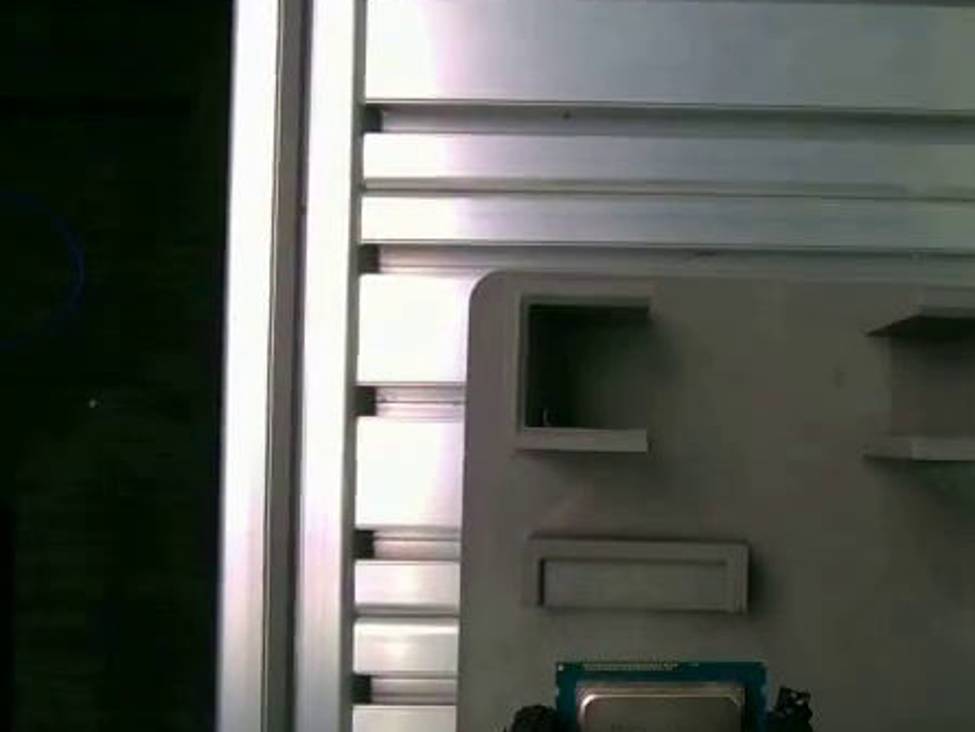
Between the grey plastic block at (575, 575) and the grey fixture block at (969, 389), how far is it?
11.5 cm.
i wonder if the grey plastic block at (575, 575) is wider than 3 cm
No.
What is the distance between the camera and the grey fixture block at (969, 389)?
23.0 cm.
